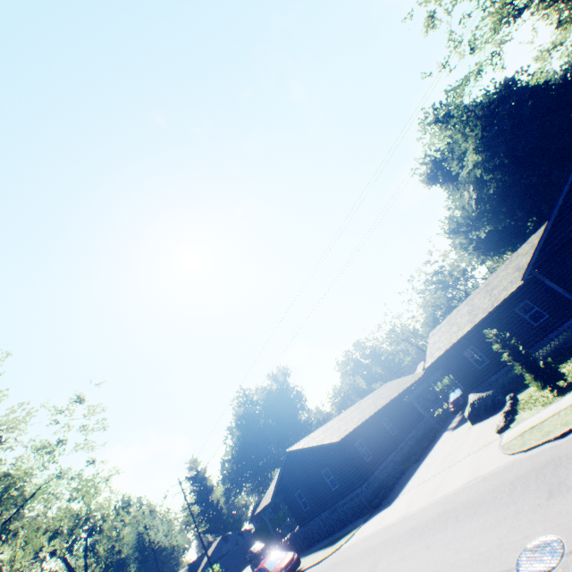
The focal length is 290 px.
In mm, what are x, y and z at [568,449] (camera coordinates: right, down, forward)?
(8415, 4852, 8508)

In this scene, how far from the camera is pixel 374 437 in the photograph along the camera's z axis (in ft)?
86.4

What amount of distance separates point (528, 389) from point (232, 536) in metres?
56.1

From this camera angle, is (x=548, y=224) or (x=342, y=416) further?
(x=342, y=416)

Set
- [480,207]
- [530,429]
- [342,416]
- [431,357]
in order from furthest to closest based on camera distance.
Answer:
[480,207] > [342,416] > [431,357] > [530,429]

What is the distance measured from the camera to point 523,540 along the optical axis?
261 inches

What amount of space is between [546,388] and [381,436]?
16.7 m

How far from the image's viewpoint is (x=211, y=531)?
63.8m

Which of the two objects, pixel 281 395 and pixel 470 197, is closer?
pixel 470 197

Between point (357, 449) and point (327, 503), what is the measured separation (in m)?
5.36

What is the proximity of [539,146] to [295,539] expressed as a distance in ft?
156

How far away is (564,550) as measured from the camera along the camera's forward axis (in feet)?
18.3

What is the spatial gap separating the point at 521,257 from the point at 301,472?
26.2m

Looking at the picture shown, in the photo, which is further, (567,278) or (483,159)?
(483,159)

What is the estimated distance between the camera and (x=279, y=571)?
1856cm

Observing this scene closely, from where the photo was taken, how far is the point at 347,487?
23.0 meters

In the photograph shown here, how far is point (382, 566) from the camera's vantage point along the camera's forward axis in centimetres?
1075

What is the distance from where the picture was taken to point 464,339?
75.7ft

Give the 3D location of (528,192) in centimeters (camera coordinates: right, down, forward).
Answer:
(2712, -1044, 3197)

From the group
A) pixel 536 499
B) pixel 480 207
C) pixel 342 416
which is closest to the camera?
pixel 536 499

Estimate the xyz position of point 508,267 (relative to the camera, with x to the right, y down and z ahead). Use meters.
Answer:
(18.16, -1.50, 23.39)

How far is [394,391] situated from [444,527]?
23.9 meters

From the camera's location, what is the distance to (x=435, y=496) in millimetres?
12805
